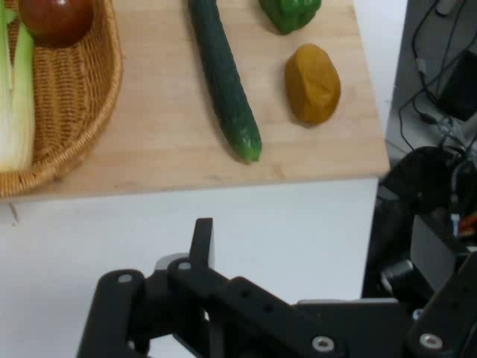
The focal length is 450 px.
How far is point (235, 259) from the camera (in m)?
0.491
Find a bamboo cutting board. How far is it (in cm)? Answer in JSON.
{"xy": [162, 142], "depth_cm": 51.8}
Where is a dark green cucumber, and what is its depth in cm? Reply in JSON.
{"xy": [232, 108], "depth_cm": 50.4}
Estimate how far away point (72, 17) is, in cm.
49.8
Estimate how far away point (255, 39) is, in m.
0.578
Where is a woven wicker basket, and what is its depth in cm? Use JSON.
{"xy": [77, 77], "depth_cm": 52.6}
